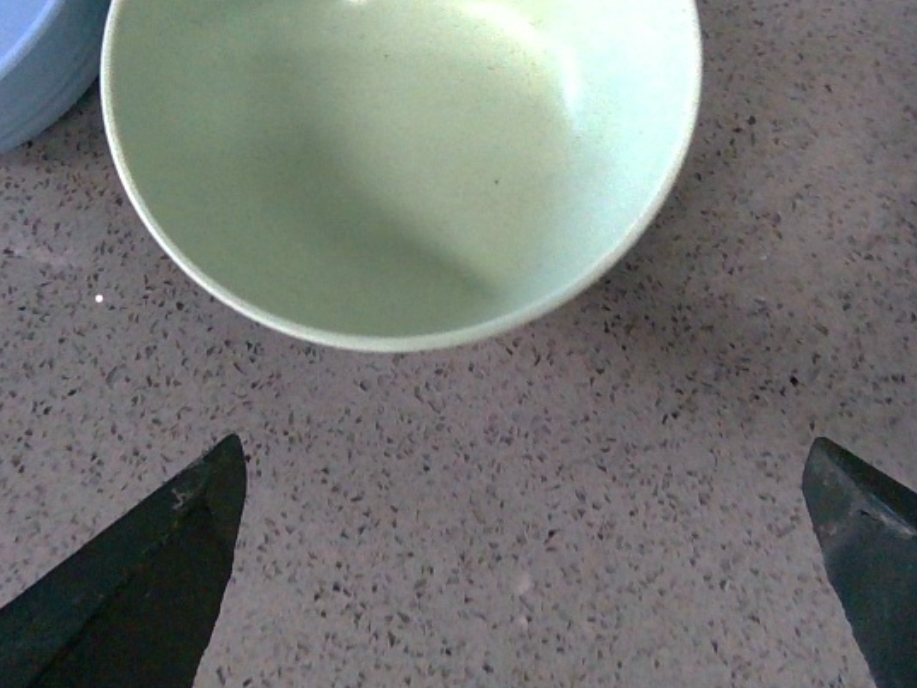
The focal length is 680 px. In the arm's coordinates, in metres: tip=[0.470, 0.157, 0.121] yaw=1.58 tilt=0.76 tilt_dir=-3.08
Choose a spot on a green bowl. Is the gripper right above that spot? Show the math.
Green bowl: pixel (402, 104)
Going straight down, the gripper lands at: (496, 457)
Offset right in the image ≈ -0.029 m
Offset up in the image ≈ 0.103 m
Image right, in the arm's axes = (cos(yaw), sin(yaw)) = (cos(1.58), sin(1.58)) = (-0.009, 1.000)
Image up, in the arm's axes = (-sin(yaw), cos(yaw)) = (-1.000, -0.009)
Move = offset right · image right + offset up · image up = -0.029 · (-0.009, 1.000) + 0.103 · (-1.000, -0.009) = (-0.103, -0.030) m
Goal = tip + move = (0.470, 0.157) + (-0.103, -0.030) = (0.367, 0.127) m
Distance to move = √((-0.103)² + (-0.030)²) = 0.107 m
Lined up (within 0.02 m)? 0.107 ≥ 0.02, so no
